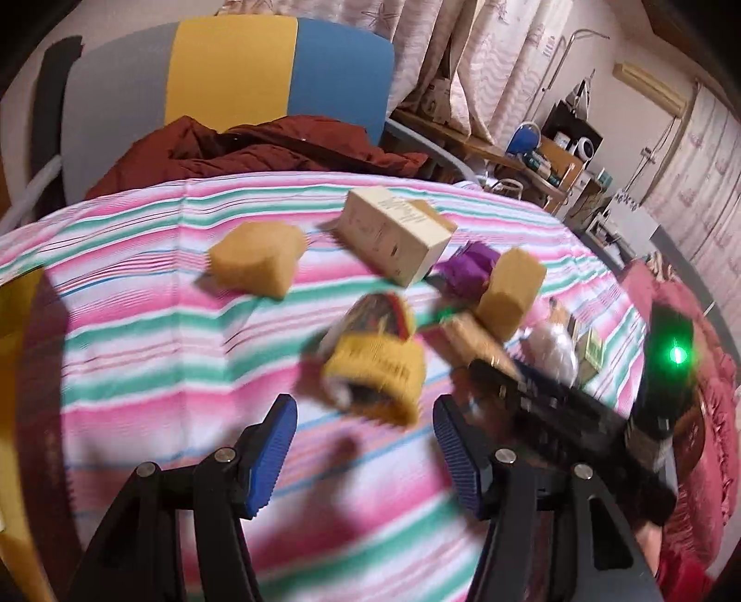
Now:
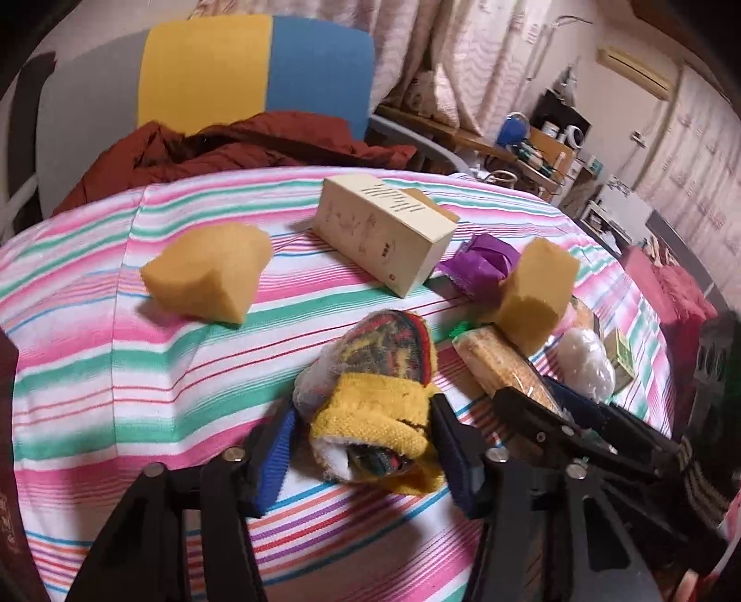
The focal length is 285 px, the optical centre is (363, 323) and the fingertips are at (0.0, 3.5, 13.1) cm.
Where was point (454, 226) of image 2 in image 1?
[451, 234]
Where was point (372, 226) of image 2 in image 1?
[384, 232]
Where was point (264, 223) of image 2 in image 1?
[296, 221]
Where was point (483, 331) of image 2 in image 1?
[464, 316]
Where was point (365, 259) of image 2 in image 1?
[377, 256]
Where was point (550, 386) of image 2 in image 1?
[518, 364]
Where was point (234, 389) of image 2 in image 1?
[277, 344]
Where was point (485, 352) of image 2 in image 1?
[464, 332]
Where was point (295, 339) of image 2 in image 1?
[324, 312]
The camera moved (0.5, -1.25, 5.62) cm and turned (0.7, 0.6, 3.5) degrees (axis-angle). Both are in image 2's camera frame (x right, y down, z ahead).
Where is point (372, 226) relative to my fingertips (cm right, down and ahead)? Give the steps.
Match in image 1: (384, 232)
Lens distortion: small
With the camera's turn undone = (384, 232) rotated by (-0.7, -0.6, -3.5) degrees = (375, 235)
Shift in y = 235 - 226 = 9 px, too small to triangulate
Estimated depth ≈ 18.9 cm
Right of the camera ≈ 0.6 cm
Down from the camera ≈ -6.7 cm
From the fingertips = (right, down, depth) - fingertips = (0.6, -6.7, 18.9) - (0.0, 3.5, 13.1) = (0.6, -10.2, 5.8) cm
Between the fingers? no
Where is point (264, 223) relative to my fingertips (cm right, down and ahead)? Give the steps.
Match in image 1: (296, 221)
Lens distortion: too large to triangulate
Estimated depth ≈ 22.0 cm
Right of the camera ≈ -8.4 cm
Down from the camera ≈ -8.5 cm
From the fingertips = (right, down, depth) - fingertips = (-8.4, -8.5, 22.0) - (0.0, 3.5, 13.1) = (-8.4, -12.0, 8.9) cm
Between the fingers? no
